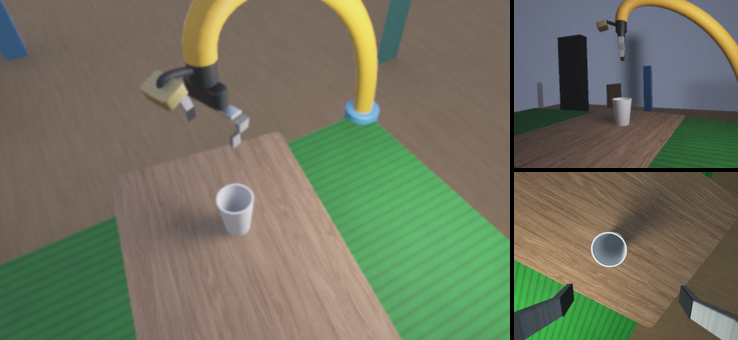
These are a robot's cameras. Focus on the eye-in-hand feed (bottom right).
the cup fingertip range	255 millimeters
